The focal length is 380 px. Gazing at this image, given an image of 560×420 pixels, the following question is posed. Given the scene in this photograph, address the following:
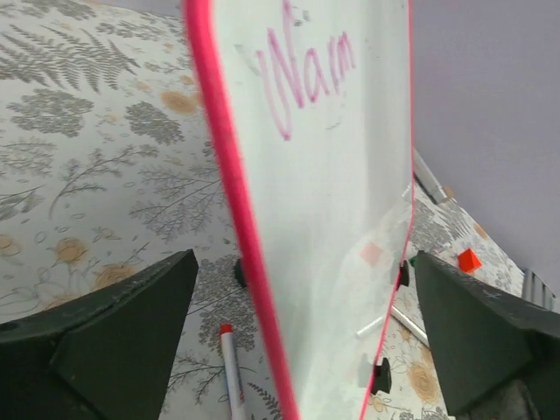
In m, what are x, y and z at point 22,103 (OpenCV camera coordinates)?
(-0.215, -0.089, 0.331)

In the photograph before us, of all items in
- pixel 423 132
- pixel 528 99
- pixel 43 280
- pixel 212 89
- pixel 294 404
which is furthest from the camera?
pixel 423 132

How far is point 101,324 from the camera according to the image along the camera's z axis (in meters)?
0.086

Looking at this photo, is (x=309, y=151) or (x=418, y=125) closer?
(x=309, y=151)

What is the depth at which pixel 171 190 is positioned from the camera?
35.9cm

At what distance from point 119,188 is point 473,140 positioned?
27.55 inches

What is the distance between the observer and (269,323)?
142mm

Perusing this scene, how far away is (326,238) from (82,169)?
0.233 m

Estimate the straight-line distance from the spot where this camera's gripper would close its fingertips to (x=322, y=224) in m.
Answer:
0.037

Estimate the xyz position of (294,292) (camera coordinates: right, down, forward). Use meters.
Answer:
(0.006, 0.034, 0.155)

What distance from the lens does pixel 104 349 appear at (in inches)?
3.45

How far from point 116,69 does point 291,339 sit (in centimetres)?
39.1

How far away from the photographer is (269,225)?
133mm

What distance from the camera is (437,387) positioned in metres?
0.382

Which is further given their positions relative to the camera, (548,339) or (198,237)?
(198,237)

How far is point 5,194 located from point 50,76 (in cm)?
15.1

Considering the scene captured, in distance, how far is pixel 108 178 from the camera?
12.94 inches

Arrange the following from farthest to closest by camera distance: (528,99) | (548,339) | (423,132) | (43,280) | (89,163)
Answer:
(423,132) → (528,99) → (89,163) → (43,280) → (548,339)

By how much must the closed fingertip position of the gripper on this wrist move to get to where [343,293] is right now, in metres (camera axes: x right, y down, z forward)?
(0.029, 0.029, 0.071)

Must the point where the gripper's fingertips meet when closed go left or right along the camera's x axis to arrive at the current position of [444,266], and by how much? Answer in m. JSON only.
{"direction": "right", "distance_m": 0.044}

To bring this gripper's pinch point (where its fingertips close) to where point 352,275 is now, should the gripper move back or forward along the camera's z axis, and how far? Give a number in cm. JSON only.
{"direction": "forward", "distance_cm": 8.4}

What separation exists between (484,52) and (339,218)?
69.2cm

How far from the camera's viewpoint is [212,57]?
10.3cm

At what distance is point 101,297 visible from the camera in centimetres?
9.9

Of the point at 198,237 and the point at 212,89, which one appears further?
the point at 198,237

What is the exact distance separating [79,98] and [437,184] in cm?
59.1

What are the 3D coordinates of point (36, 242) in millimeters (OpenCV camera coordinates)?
(-163, 22, 263)
